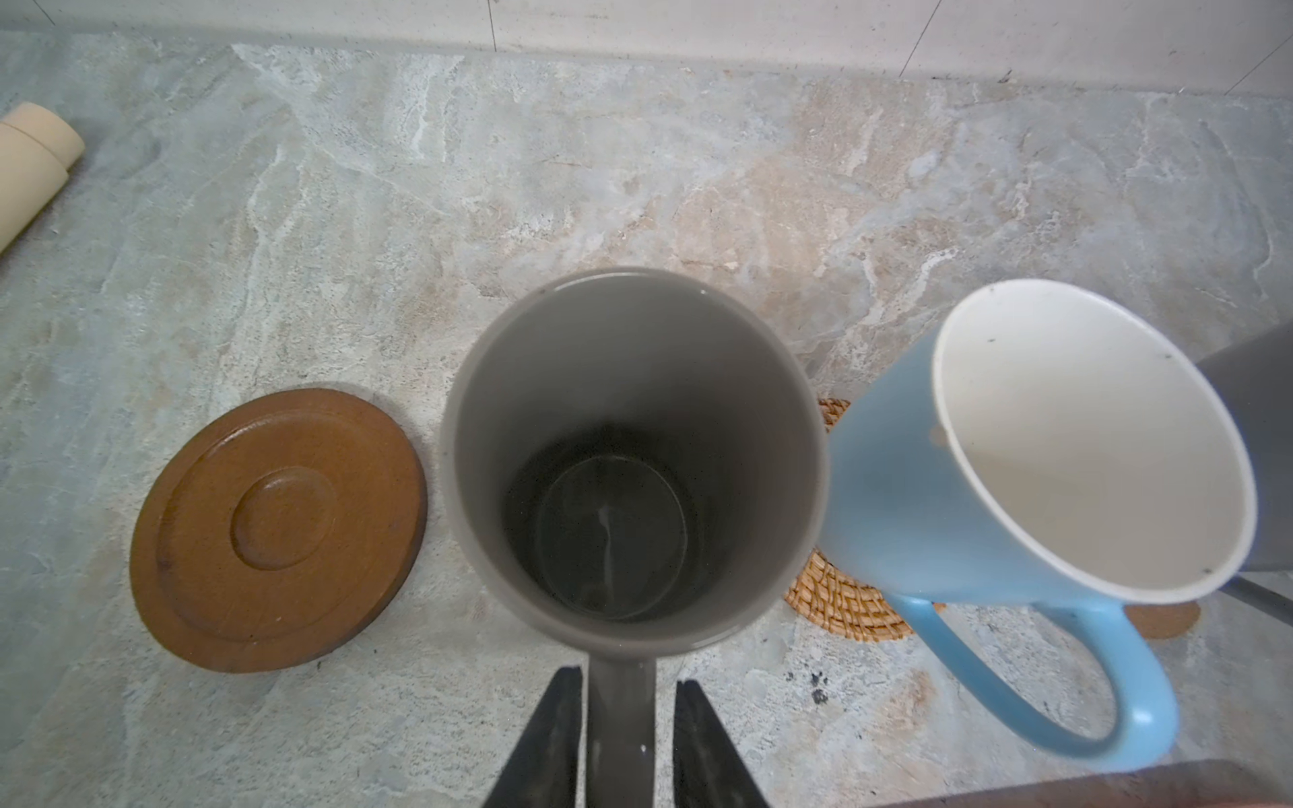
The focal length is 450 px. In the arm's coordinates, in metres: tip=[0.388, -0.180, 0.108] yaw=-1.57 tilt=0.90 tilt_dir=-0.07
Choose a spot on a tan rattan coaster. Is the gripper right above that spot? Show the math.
Tan rattan coaster: at (842, 604)
Going straight down, the gripper lands at: (628, 679)
Gap right in the image ~ 0.101 m
Gap up in the image ~ 0.021 m
Image right, in the arm's axes = (cos(yaw), sin(yaw)) = (cos(-1.57), sin(-1.57)) = (0.001, -1.000)
Image up, in the arm's axes = (-sin(yaw), cos(yaw)) = (1.000, 0.001)
Move = gap right * image right + gap up * image up = 0.101 * (0.001, -1.000) + 0.021 * (1.000, 0.001) = (0.021, -0.101) m
Goal = tip + move = (0.388, -0.180) + (0.021, -0.101) = (0.409, -0.281) m
Length of the move = sqrt(0.021**2 + (-0.101)**2) = 0.103 m
Lined up (within 0.02 m)? 0.103 >= 0.02, so no
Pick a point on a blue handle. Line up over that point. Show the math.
Blue handle: at (1138, 742)
Going straight down, the gripper lands at: (628, 679)
Gap right in the image ~ 0.119 m
Gap up in the image ~ -0.013 m
Image right, in the arm's axes = (cos(yaw), sin(yaw)) = (cos(-1.57), sin(-1.57)) = (0.001, -1.000)
Image up, in the arm's axes = (-sin(yaw), cos(yaw)) = (1.000, 0.001)
Move = gap right * image right + gap up * image up = 0.119 * (0.001, -1.000) + (-0.013) * (1.000, 0.001) = (-0.013, -0.119) m
Goal = tip + move = (0.388, -0.180) + (-0.013, -0.119) = (0.375, -0.299) m
Length of the move = sqrt((-0.013)**2 + (-0.119)**2) = 0.120 m
Lined up already (within 0.02 m)? 0.120 >= 0.02, so no
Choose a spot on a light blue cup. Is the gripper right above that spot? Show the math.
Light blue cup: at (1057, 466)
Going straight down, the gripper lands at: (628, 679)
Gap right in the image ~ 0.148 m
Gap up in the image ~ 0.058 m
Image right, in the arm's axes = (cos(yaw), sin(yaw)) = (cos(-1.57), sin(-1.57)) = (0.001, -1.000)
Image up, in the arm's axes = (-sin(yaw), cos(yaw)) = (1.000, 0.001)
Move = gap right * image right + gap up * image up = 0.148 * (0.001, -1.000) + 0.058 * (1.000, 0.001) = (0.058, -0.148) m
Goal = tip + move = (0.388, -0.180) + (0.058, -0.148) = (0.446, -0.328) m
Length of the move = sqrt(0.058**2 + (-0.148)**2) = 0.159 m
Lined up (within 0.02 m)? 0.159 >= 0.02, so no
